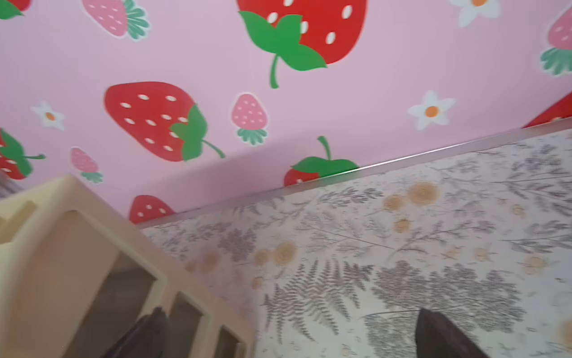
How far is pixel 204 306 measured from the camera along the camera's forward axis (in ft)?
1.067

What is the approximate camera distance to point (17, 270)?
18.8 cm

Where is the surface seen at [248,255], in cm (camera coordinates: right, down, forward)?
(-6.1, 11.4, 50.3)

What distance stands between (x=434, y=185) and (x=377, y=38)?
20.4 centimetres

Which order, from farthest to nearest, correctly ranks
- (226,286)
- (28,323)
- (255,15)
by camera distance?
1. (226,286)
2. (255,15)
3. (28,323)

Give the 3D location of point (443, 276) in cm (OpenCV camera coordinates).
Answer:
(17.6, 10.0, 34.3)

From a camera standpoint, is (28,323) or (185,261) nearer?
(28,323)

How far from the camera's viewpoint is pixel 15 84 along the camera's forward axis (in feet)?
1.783

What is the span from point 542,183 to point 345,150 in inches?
10.37

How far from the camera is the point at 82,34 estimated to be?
0.458 meters

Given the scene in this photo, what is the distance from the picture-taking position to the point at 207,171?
0.611 meters

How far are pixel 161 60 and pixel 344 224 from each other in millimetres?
366

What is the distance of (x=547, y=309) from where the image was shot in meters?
0.285

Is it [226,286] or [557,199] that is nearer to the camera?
[557,199]

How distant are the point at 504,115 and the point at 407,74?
0.499 ft

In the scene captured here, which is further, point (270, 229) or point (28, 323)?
point (270, 229)

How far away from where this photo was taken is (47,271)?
206 millimetres

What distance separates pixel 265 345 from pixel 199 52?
388 mm

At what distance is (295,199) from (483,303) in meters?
0.303

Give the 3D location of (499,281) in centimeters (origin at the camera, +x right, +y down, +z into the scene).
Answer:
(22.0, 9.7, 31.6)

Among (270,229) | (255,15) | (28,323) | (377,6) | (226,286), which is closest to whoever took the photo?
(28,323)

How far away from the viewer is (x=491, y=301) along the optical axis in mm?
308

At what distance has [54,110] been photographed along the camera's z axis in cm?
57.0
